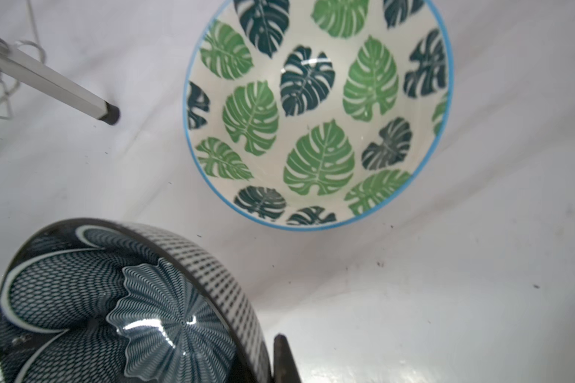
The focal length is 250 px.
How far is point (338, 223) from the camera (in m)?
0.108
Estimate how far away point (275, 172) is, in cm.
15.9
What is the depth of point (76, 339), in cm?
11.6
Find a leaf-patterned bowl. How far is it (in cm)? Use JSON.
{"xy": [318, 89], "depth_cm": 15.7}
